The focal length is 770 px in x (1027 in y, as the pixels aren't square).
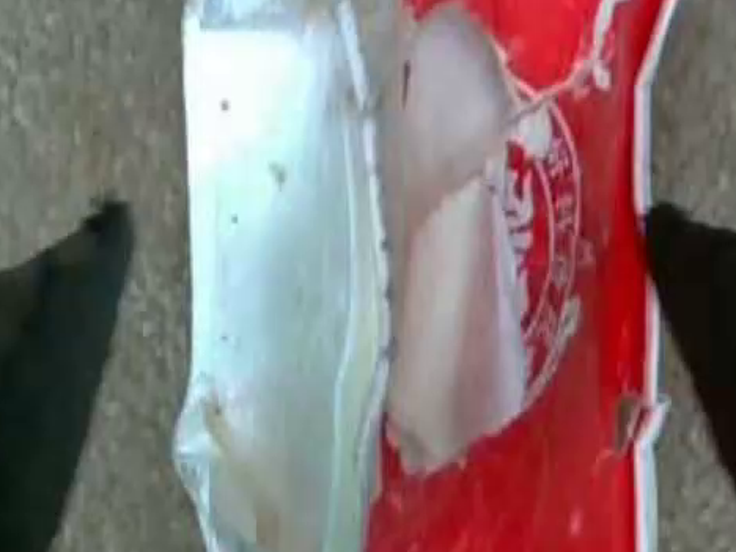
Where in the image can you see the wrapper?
[458,279]

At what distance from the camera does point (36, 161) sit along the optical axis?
0.141m

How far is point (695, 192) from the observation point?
143mm

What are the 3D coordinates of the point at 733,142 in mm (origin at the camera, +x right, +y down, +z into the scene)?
(67, -18, 142)

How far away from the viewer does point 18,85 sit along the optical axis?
5.48 inches

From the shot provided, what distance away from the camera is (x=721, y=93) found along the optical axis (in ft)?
0.464

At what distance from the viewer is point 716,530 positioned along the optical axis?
0.148m

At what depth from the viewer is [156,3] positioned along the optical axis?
13.8 cm

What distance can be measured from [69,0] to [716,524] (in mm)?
141

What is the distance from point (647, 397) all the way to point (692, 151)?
3.5 centimetres

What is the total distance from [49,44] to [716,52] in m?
0.122

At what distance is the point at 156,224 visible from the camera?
0.142 m

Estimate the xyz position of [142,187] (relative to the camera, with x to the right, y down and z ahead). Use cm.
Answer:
(-4.2, -1.2, 14.1)

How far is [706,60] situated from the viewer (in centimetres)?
14.1
